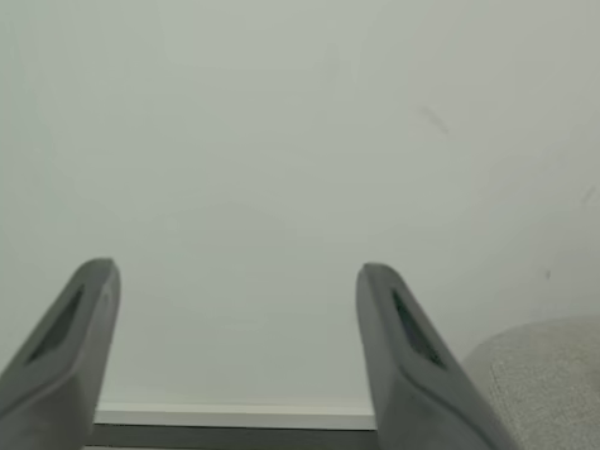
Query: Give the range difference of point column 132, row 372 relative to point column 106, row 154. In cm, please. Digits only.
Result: 11
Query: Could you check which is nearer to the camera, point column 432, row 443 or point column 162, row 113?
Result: point column 432, row 443
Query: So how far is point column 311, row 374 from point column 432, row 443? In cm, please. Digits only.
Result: 71
